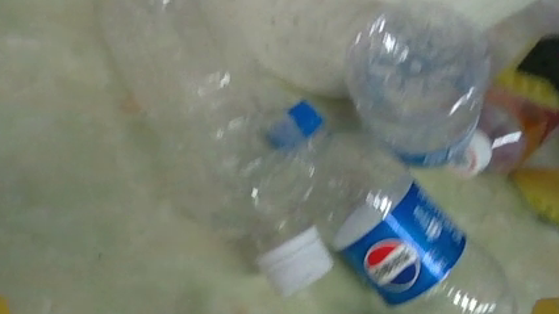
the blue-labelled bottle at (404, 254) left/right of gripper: right
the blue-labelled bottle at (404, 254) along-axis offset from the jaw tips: 12 centimeters
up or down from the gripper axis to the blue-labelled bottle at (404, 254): down
